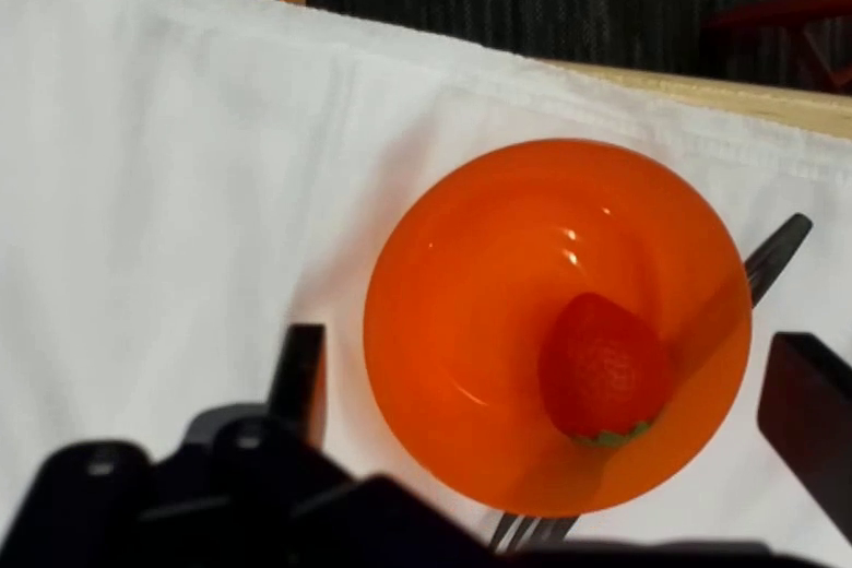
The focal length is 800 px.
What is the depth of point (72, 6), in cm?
27.5
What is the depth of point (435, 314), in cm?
27.3
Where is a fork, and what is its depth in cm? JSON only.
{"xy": [783, 251], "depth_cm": 28.8}
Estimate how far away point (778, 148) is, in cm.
28.4
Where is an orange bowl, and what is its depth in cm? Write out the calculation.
Location: (458, 285)
Edges: (433, 476), (681, 178)
Apparent size = √((681 - 433)² + (476 - 178)²) = 388 px
Real size ≈ 12.3 cm
Distance = focal length · real size / apparent size = 800 · 12.3 / 388 = 25.4 cm
